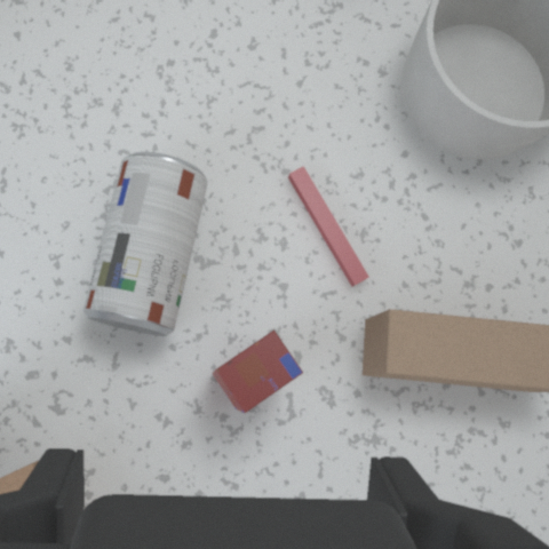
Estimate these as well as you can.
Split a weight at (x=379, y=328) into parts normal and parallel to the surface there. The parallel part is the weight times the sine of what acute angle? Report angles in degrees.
Around 90°.
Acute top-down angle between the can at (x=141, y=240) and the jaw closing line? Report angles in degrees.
Around 79°.
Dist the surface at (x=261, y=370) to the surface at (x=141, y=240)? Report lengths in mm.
Around 121 mm.
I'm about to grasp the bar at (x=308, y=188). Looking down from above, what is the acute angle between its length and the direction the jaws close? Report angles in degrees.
Around 60°.
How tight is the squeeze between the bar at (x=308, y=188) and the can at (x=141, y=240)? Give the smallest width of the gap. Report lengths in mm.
Around 69 mm.
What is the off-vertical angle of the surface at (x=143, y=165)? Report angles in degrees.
Around 69°.
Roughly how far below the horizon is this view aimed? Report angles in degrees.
Around 78°.
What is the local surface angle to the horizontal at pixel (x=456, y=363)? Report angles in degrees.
Around 0°.
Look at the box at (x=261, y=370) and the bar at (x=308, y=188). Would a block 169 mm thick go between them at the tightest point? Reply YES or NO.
NO.
